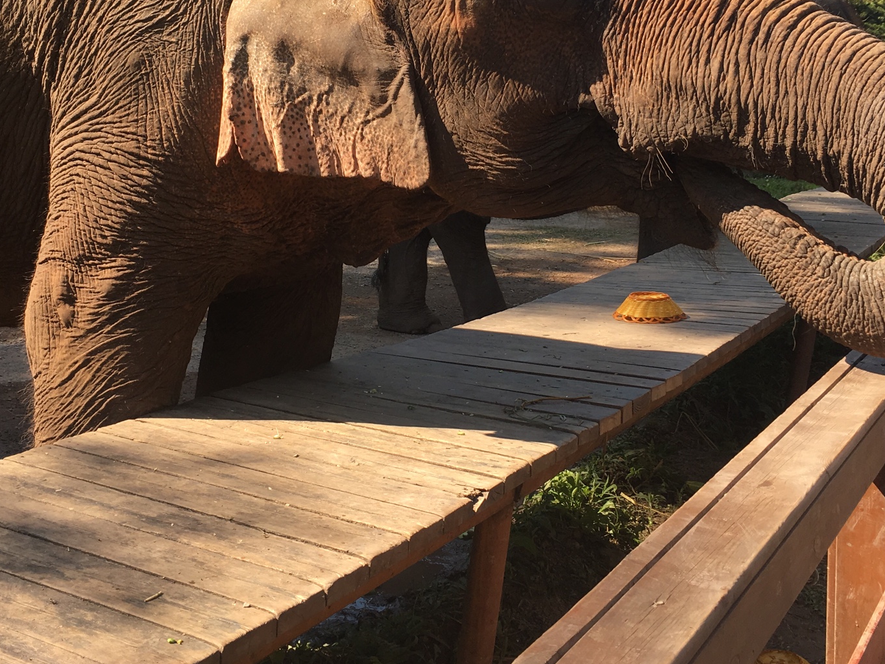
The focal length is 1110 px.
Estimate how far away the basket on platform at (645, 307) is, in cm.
475.4
